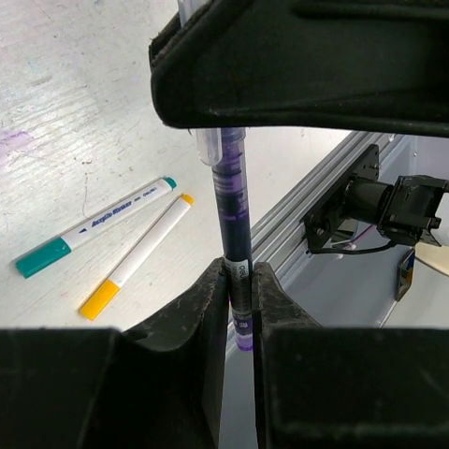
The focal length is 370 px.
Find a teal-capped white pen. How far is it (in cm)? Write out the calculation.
Pixel: (60, 247)
Edge pixels: (19, 270), (173, 180)
Size in the image = √((173 − 19)² + (270 − 180)²) = 178 px
Actual size ≈ 12.2 cm
Depth = focal length × actual size ÷ size in the image = 370 × 12.2 ÷ 178 = 25.4 cm
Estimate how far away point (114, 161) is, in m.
0.26
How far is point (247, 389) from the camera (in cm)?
50.3
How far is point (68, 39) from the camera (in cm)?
21.2
